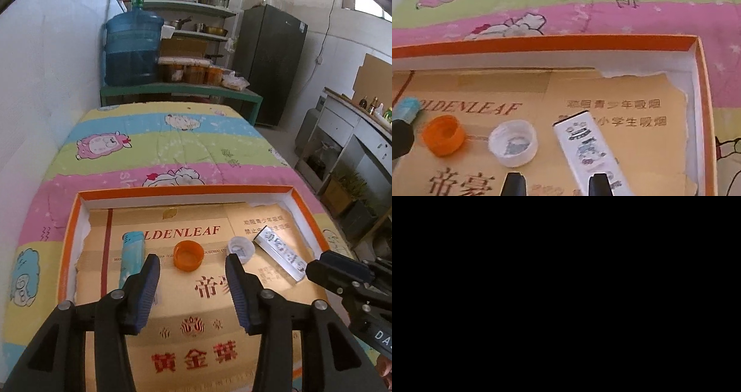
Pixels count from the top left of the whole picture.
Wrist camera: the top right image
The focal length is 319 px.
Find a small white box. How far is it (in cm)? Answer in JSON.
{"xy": [595, 156], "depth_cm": 17.9}
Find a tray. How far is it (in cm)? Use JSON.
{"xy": [702, 108], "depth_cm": 17.4}
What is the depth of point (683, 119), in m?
0.195
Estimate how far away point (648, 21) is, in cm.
27.4
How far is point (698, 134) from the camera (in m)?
0.177
